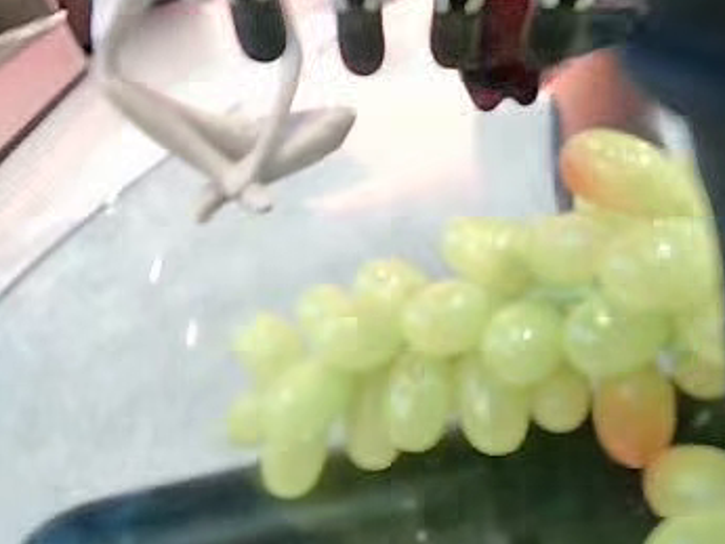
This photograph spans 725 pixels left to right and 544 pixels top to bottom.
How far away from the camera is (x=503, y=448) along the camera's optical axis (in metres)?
0.21

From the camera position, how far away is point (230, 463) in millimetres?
245

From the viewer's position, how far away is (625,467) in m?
0.19

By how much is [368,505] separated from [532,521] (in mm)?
51

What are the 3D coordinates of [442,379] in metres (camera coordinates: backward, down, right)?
(-0.217, 0.035, 0.027)

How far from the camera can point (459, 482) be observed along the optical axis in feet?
0.67

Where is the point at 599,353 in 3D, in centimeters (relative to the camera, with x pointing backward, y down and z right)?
(-19.1, 2.4, 7.0)

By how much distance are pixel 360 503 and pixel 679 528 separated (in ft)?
0.31

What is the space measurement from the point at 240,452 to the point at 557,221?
0.14 m

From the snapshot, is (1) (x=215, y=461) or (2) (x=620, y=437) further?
(1) (x=215, y=461)

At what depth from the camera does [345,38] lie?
15.1 centimetres

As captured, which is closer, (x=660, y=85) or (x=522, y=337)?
(x=660, y=85)

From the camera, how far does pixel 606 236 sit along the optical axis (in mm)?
197

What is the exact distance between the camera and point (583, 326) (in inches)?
7.67

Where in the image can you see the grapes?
(494, 353)

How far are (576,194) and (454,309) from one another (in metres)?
0.05

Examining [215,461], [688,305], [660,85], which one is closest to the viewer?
[660,85]

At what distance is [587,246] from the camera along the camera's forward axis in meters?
0.20
